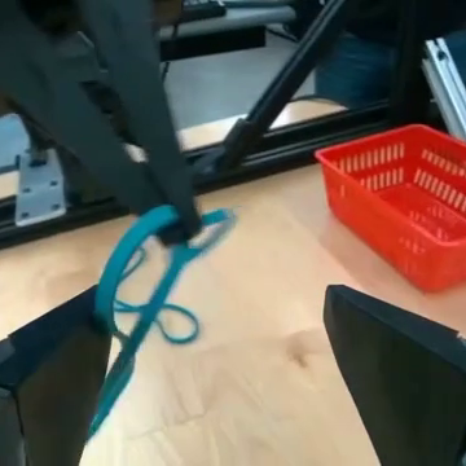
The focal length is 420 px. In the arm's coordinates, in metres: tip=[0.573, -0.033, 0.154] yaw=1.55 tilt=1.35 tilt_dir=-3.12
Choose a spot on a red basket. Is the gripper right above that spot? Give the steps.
Red basket: pixel (449, 209)
Where the gripper would land: (223, 310)
Gap right in the image ≈ 0.199 m
Gap up in the image ≈ 0.238 m
Image right, in the arm's axes = (cos(yaw), sin(yaw)) = (cos(1.55), sin(1.55)) = (0.021, 1.000)
Image up, in the arm's axes = (-sin(yaw), cos(yaw)) = (-1.000, 0.021)
Move = gap right × image right + gap up × image up = 0.199 × (0.021, 1.000) + 0.238 × (-1.000, 0.021) = (-0.234, 0.204) m
Goal = tip + move = (0.573, -0.033) + (-0.234, 0.204) = (0.339, 0.171) m
Length of the move = √((-0.234)² + 0.204²) = 0.310 m
Lined up (within 0.02 m)? 0.310 ≥ 0.02, so no
